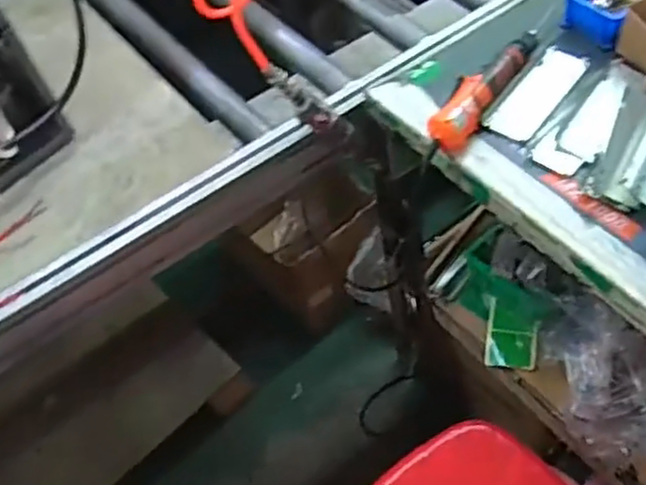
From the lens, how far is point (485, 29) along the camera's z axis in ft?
3.358

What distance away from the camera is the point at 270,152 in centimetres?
96.4

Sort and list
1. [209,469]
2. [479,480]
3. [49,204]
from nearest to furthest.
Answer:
1. [479,480]
2. [49,204]
3. [209,469]

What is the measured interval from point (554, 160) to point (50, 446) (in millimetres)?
1051

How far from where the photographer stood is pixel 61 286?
879 millimetres

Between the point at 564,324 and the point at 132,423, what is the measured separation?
0.866 meters

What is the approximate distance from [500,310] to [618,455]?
29.9 cm

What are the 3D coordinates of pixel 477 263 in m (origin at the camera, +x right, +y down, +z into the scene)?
(0.266, 0.036, 1.187)

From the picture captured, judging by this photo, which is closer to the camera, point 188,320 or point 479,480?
point 479,480

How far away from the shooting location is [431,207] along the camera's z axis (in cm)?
121.2

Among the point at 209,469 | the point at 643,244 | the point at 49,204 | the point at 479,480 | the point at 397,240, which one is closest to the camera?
the point at 643,244

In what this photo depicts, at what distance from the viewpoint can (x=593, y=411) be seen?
102.4 cm

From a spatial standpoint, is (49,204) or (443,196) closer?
(49,204)

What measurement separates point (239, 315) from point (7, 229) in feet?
2.053

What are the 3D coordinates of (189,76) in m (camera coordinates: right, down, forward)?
(-0.201, -0.255, 1.128)

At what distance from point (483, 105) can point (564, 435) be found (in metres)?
0.522

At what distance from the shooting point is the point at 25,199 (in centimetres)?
95.4

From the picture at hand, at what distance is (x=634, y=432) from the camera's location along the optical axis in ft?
3.246

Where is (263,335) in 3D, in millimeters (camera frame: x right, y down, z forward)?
(-120, 197, 1508)

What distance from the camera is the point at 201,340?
148.5 centimetres

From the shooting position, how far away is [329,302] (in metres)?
1.523

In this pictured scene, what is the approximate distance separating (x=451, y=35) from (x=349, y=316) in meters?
0.697
